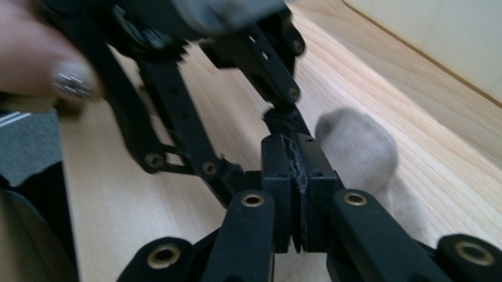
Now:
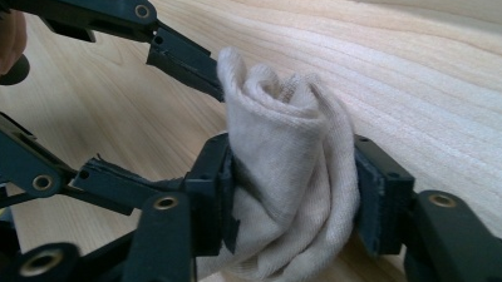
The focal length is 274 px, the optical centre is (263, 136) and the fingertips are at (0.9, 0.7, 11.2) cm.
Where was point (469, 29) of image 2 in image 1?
out of view
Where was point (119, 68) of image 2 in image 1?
[209, 74]
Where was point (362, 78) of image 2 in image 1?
[434, 187]
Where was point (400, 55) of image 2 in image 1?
[467, 182]
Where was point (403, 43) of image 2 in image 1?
[470, 173]
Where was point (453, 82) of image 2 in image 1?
out of view
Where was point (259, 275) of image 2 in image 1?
out of view
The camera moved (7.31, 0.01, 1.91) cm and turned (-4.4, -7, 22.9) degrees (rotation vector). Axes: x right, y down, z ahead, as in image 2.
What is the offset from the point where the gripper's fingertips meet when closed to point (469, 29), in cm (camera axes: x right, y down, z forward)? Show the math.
Same point in image 1: out of view, so can't triangulate
Depth ≈ 11.5 cm
Right of the camera ≈ 8.8 cm
Down from the camera ≈ -4.6 cm
Offset = (right, down, depth) - fingertips = (8.8, -4.6, 11.5) - (0.9, 0.7, 11.2) = (7.9, -5.3, 0.3) cm
Would closing now pinch that exact spot? no
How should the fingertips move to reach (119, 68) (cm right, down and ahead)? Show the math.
Same point in image 1: (209, 74)
Lens distortion: small
Corrected for the turn = (209, 74) rotated by (4.4, 7, -22.9) degrees = (218, 73)
Disparity in x = 218 - 119 = 99 px
Pixels from centre = 218 - 263 = -45 px
Depth = (focal length × move right - pixels from centre × move ahead) / disparity = (274 × 7.31 - (-45) × 1.91) / 99 = (2002.94 - (-85.95)) / 99 = 2088.89 / 99 = 21.1 cm
Right of the camera = (x - centre x) × depth / focal length = (119 - 263) × 21.1 / 274 = -11.1 cm
Down from the camera = (y - centre y) × depth / focal length = (68 - 136) × 21.1 / 274 = -5.2 cm
Offset = (right, down, depth) - fingertips = (-11.1, -5.2, 21.1) - (0.9, 0.7, 11.2) = (-12.0, -5.9, 9.9) cm
Would closing now pinch that exact spot? no
